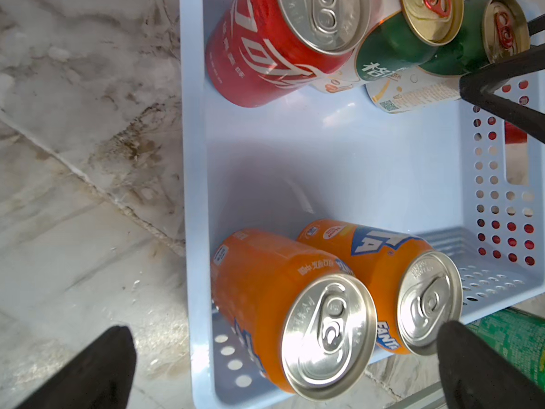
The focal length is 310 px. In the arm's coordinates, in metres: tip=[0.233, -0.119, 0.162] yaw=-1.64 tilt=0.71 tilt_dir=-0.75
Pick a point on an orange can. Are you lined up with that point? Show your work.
Orange can: pixel (294, 304)
Spot straight below the gripper: (186, 249)
Error right in the image ~ 0.025 m
Error up in the image ~ -0.006 m
Image right, in the arm's axes = (cos(yaw), sin(yaw)) = (cos(-1.64), sin(-1.64)) = (-0.069, -0.998)
Image up, in the arm's axes = (-sin(yaw), cos(yaw)) = (0.998, -0.069)
Move = error right * image right + error up * image up = 0.025 * (-0.069, -0.998) + (-0.006) * (0.998, -0.069) = (-0.008, -0.025) m
New position = tip + move = (0.233, -0.119) + (-0.008, -0.025) = (0.225, -0.144) m
Length of the move = sqrt((-0.008)**2 + (-0.025)**2) = 0.026 m
Lined up (within 0.02 m)? 0.026 >= 0.02, so no
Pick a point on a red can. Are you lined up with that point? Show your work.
Red can: pixel (291, 27)
Spot straight below the gripper: (186, 249)
Error right in the image ~ 0.022 m
Error up in the image ~ 0.109 m
Image right, in the arm's axes = (cos(yaw), sin(yaw)) = (cos(-1.64), sin(-1.64)) = (-0.069, -0.998)
Image up, in the arm's axes = (-sin(yaw), cos(yaw)) = (0.998, -0.069)
Move = error right * image right + error up * image up = 0.022 * (-0.069, -0.998) + 0.109 * (0.998, -0.069) = (0.107, -0.029) m
New position = tip + move = (0.233, -0.119) + (0.107, -0.029) = (0.340, -0.148) m
Length of the move = sqrt(0.107**2 + (-0.029)**2) = 0.111 m
Lined up (within 0.02 m)? 0.111 >= 0.02, so no
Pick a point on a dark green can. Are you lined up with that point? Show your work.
Dark green can: pixel (543, 349)
Spot straight below the gripper: (186, 249)
Error right in the image ~ 0.275 m
Error up in the image ~ -0.088 m
Image right, in the arm's axes = (cos(yaw), sin(yaw)) = (cos(-1.64), sin(-1.64)) = (-0.069, -0.998)
Image up, in the arm's axes = (-sin(yaw), cos(yaw)) = (0.998, -0.069)
Move = error right * image right + error up * image up = 0.275 * (-0.069, -0.998) + (-0.088) * (0.998, -0.069) = (-0.107, -0.268) m
New position = tip + move = (0.233, -0.119) + (-0.107, -0.268) = (0.126, -0.387) m
Length of the move = sqrt((-0.107)**2 + (-0.268)**2) = 0.289 m
Lined up (within 0.02 m)? 0.289 >= 0.02, so no
